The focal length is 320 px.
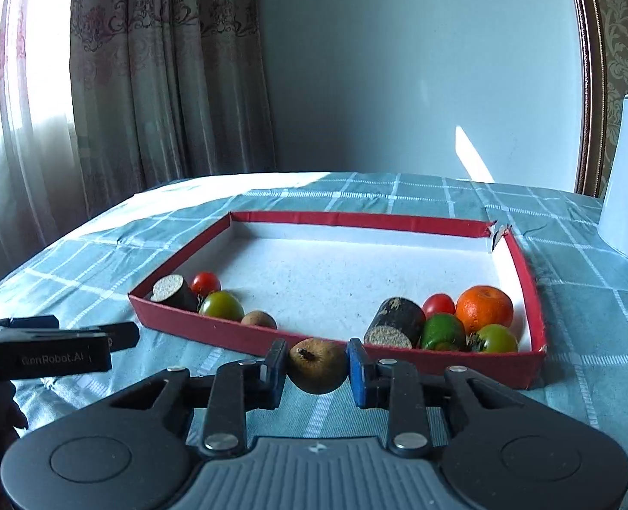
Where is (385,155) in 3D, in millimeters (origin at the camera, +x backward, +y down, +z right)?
(-1114, -365, 256)

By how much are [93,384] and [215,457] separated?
210 millimetres

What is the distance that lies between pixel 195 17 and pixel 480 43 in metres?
0.932

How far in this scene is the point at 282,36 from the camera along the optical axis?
1097 mm

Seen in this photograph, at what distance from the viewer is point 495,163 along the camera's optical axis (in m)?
0.895

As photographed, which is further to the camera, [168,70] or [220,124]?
[220,124]

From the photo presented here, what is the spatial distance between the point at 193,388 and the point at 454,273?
262 millimetres

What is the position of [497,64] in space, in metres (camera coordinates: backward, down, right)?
(-0.751, -0.600, 0.562)

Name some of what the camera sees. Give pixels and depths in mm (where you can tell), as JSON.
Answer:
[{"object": "green tomato", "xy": [221, 306], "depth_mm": 220}, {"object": "red tomato", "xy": [205, 283]}, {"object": "red box", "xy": [251, 340], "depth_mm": 202}, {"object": "small brown fruit", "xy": [259, 319], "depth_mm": 214}]

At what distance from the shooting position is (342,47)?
3.301ft

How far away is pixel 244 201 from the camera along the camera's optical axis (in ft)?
1.733

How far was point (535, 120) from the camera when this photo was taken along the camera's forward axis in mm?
755

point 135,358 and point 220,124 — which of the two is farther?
point 220,124

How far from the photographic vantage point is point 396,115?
1.024 meters

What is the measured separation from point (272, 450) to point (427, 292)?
23.6 cm

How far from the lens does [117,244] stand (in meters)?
0.425

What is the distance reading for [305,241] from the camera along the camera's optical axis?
1.191 feet

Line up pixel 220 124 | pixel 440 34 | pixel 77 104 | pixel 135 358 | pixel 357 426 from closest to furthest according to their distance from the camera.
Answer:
pixel 357 426 < pixel 135 358 < pixel 77 104 < pixel 440 34 < pixel 220 124
